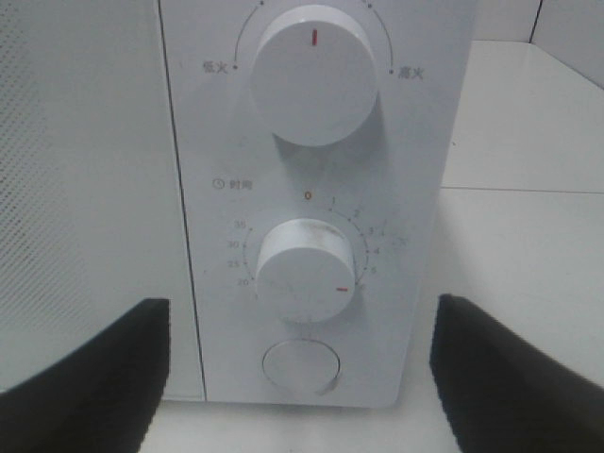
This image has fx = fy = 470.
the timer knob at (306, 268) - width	4 cm.
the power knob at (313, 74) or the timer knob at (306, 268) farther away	The timer knob.
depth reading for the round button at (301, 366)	22 cm.
